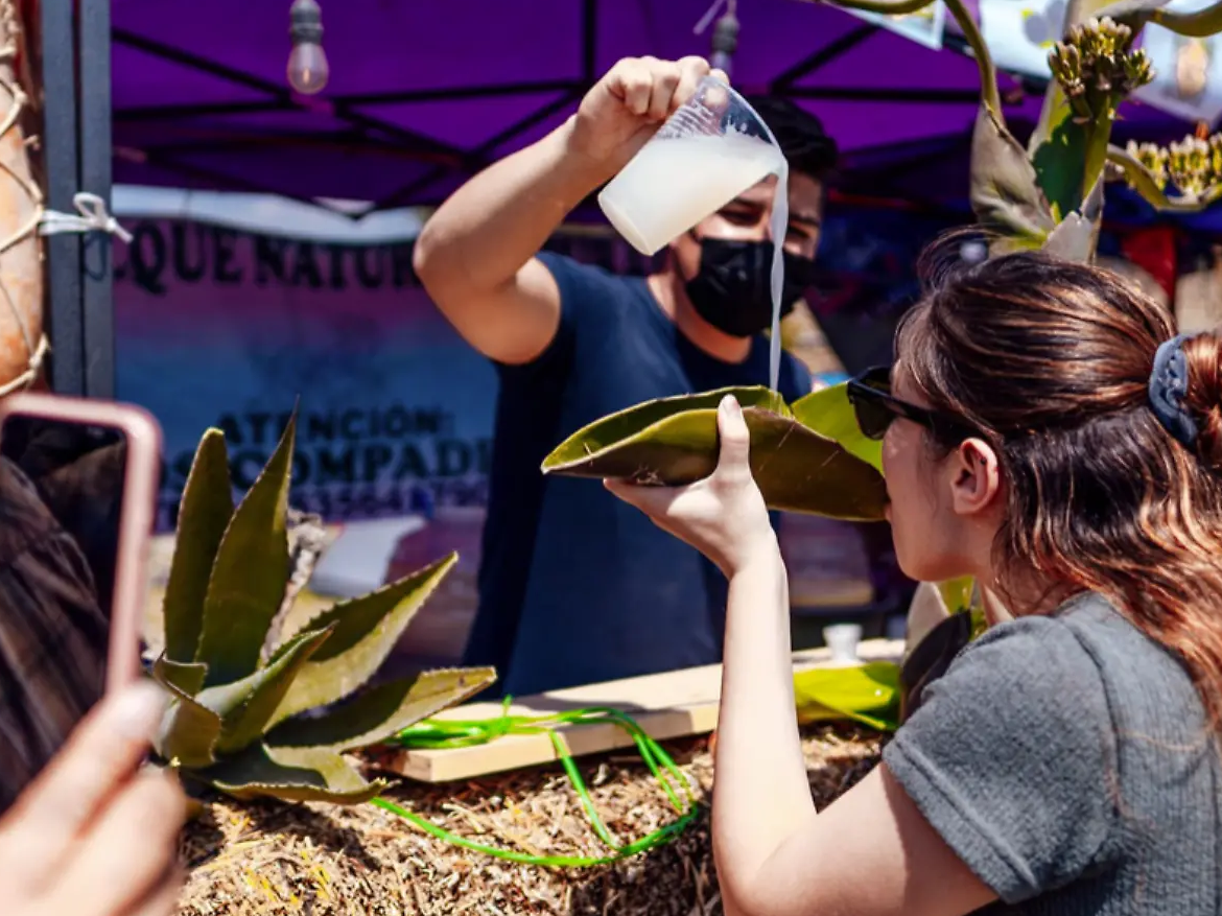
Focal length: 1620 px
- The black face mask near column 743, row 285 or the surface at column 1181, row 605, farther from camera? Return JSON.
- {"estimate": "black face mask near column 743, row 285"}
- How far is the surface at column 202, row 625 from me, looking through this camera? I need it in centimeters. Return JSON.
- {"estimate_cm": 115.8}
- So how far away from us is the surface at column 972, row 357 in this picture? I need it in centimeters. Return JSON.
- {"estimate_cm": 95.3}
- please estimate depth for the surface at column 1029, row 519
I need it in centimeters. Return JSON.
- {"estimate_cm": 94.3}
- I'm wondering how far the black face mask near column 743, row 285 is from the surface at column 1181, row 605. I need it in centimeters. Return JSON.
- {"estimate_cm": 73.5}
